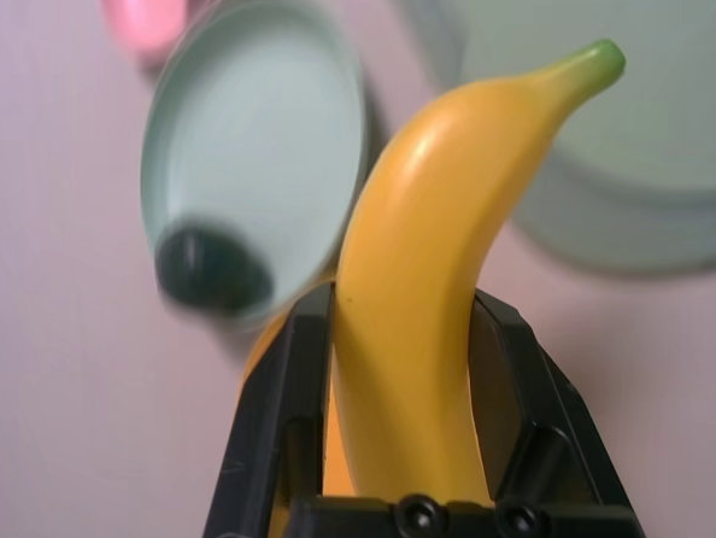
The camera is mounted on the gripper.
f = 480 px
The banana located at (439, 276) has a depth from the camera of 11.0cm.
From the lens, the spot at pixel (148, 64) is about 37.0cm away.
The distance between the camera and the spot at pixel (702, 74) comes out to 16.3cm.
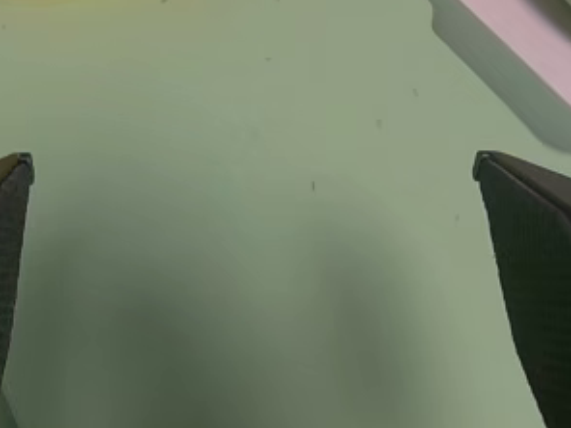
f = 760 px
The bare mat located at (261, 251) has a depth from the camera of 22.1cm.
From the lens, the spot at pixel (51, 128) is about 23.7cm away.
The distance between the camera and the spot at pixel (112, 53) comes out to 26.1cm.
